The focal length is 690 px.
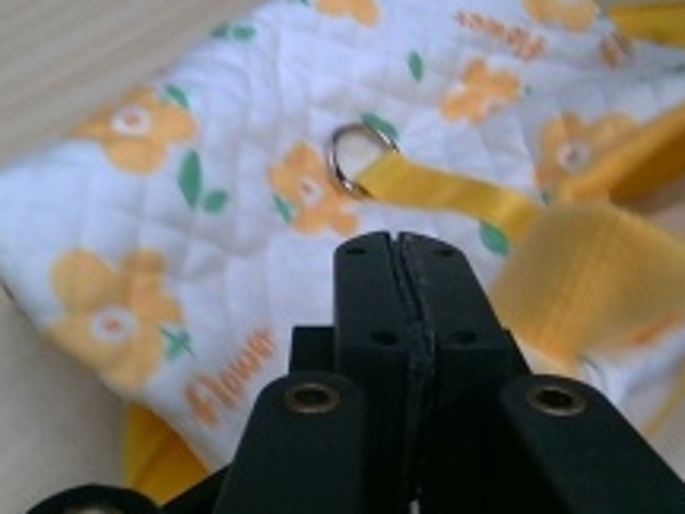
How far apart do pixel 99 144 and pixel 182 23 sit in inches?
3.68

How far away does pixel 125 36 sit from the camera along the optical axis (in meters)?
0.223

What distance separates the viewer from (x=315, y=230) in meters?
0.181

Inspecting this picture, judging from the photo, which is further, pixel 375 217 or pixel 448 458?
pixel 375 217

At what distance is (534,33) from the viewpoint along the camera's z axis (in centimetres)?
22.3

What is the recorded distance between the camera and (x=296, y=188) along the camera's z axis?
0.605 ft

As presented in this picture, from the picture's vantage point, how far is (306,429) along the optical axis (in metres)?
0.066

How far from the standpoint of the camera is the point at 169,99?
16.8 centimetres

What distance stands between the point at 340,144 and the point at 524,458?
0.141 metres

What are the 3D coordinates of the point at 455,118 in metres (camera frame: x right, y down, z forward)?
(0.034, -0.042, 0.209)

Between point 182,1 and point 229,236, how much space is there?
112 mm

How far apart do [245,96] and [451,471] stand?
0.422ft

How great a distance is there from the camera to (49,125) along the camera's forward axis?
20.0cm

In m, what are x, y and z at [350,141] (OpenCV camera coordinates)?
(0.002, -0.033, 0.197)

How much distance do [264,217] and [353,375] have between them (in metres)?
0.102

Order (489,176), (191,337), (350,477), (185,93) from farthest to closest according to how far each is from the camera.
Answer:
1. (489,176)
2. (185,93)
3. (191,337)
4. (350,477)

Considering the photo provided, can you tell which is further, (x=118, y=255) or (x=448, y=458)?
(x=118, y=255)

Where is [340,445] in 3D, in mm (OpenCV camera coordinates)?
(0, 18, 64)

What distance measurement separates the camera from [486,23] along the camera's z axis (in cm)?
22.0

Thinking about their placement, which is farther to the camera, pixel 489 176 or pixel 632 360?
pixel 489 176

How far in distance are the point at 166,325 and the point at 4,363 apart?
0.048m

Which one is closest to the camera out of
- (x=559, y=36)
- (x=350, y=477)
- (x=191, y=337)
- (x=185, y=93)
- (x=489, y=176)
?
(x=350, y=477)

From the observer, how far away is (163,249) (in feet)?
0.506
